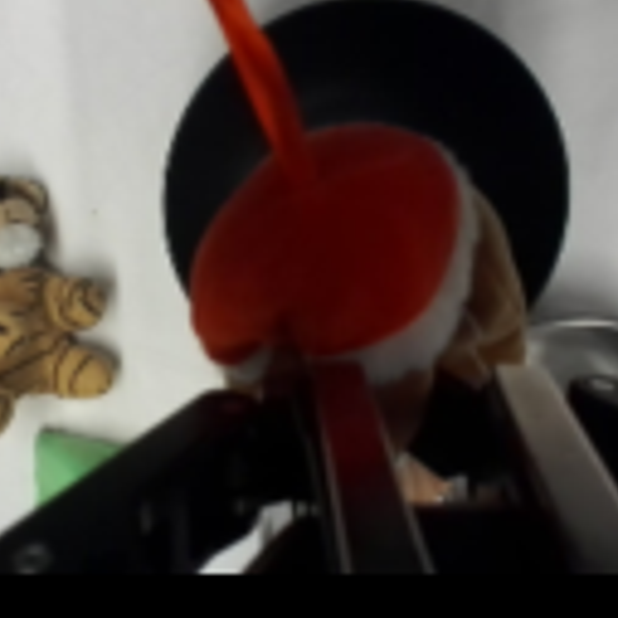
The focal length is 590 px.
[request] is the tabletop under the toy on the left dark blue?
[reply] no, it's white or light grey
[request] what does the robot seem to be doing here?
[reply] It looks like it's moving a soft red, white and brown item into or out of a round black dish.
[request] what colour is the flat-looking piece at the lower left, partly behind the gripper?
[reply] light green
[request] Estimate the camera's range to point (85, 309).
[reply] 296 mm
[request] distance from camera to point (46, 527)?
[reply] 80 mm
